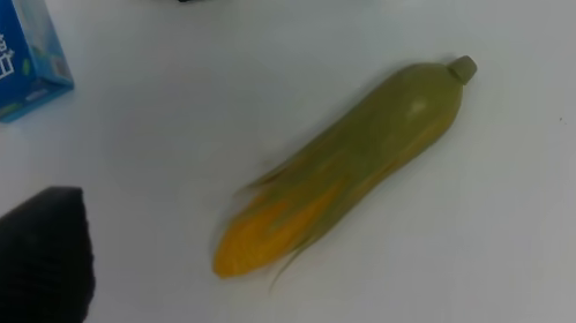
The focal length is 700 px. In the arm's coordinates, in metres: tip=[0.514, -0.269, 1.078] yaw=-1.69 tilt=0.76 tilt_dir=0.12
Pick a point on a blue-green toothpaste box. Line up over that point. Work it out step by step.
Blue-green toothpaste box: at (27, 65)
Where the gripper would land: (466, 287)
Gap right in the image ≈ -0.272 m
Gap up in the image ≈ 0.141 m
Image right, in the arm's axes = (cos(yaw), sin(yaw)) = (cos(-1.69), sin(-1.69)) = (-0.119, -0.993)
Image up, in the arm's axes = (-sin(yaw), cos(yaw)) = (0.993, -0.119)
Move = gap right × image right + gap up × image up = -0.272 × (-0.119, -0.993) + 0.141 × (0.993, -0.119) = (0.172, 0.253) m
New position = tip + move = (0.514, -0.269) + (0.172, 0.253) = (0.686, -0.016) m
Length of the move = √(0.172² + 0.253²) = 0.306 m
Lined up already (within 0.02 m)? 0.306 ≥ 0.02, so no
